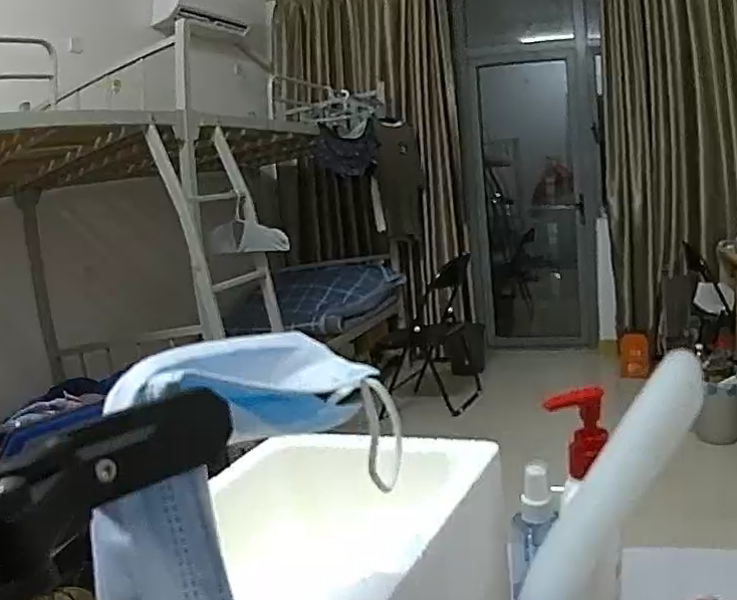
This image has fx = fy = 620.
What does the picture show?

A room with a bunk bed, long striped curtains and a glass door, seen past a blue face mask, a white box and some bottles.

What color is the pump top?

The pump top is red.

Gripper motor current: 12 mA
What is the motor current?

12 mA

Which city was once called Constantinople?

Istanbul was once called Constantinople.

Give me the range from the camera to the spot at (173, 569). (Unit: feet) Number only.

0.5

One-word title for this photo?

Dormitory

